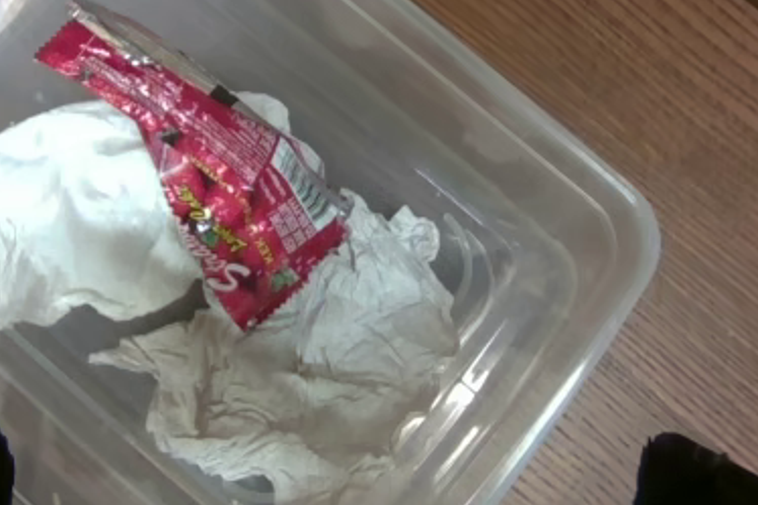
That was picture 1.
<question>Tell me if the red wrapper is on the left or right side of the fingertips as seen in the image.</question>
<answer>left</answer>
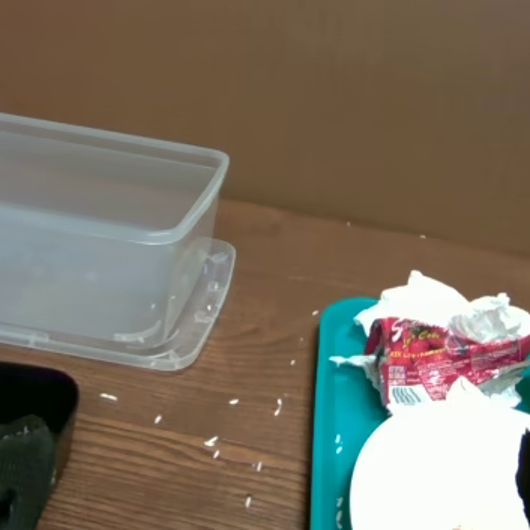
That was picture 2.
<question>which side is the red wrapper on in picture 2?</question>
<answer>right</answer>
